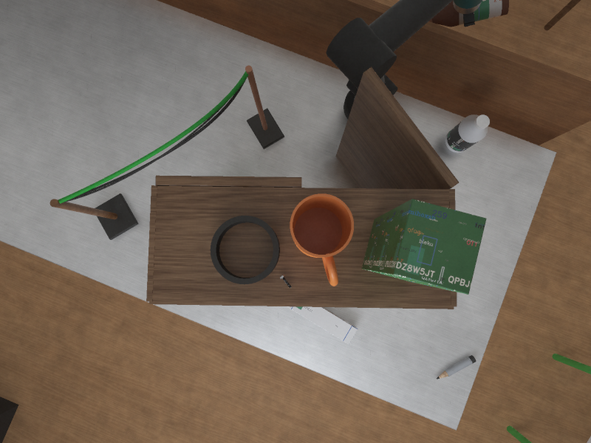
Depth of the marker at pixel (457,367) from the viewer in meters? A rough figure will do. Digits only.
1.06
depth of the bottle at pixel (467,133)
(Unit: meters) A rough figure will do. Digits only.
1.00
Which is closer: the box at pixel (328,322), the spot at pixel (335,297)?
spot at pixel (335,297)
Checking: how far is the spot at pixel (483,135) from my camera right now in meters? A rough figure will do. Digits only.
1.00
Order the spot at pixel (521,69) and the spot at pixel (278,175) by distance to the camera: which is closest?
spot at pixel (521,69)
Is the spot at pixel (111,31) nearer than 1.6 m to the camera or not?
yes
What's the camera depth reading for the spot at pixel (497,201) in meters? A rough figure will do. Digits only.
1.11
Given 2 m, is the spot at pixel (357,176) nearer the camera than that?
yes
